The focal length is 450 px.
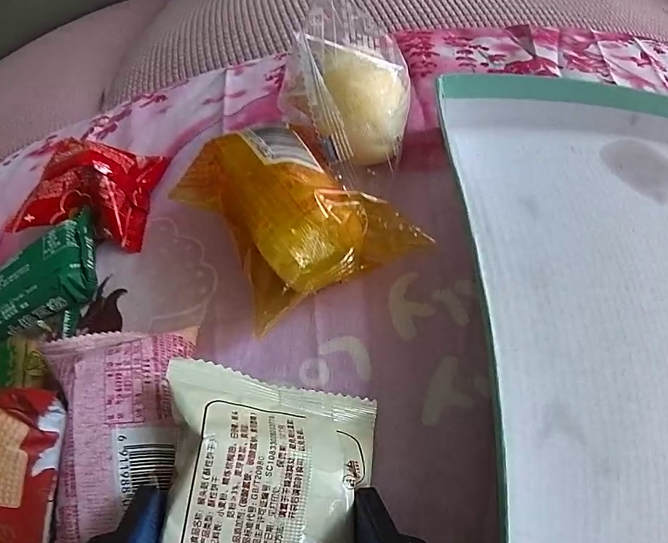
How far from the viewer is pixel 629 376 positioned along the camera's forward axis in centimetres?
13.5

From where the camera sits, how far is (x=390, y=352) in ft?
0.516

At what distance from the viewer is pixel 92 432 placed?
0.378ft

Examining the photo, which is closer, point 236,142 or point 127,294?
point 236,142

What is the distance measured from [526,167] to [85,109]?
450 millimetres

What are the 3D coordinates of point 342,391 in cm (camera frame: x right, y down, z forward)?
(0.3, 4.1, 15.0)

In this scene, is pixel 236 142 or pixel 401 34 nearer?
pixel 236 142

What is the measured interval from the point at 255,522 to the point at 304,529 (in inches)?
0.50

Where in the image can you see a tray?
(492, 298)

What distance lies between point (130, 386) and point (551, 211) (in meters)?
0.183

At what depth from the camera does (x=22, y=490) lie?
3.97 inches

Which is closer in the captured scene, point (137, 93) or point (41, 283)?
point (41, 283)

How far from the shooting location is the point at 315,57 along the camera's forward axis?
6.73 inches

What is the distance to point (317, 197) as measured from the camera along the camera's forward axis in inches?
5.92

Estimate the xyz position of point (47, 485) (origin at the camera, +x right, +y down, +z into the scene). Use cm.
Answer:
(-8.8, 6.3, 10.6)

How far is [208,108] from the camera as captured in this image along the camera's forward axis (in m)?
0.286

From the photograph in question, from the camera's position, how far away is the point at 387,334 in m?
0.162

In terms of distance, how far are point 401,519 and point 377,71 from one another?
0.163 metres
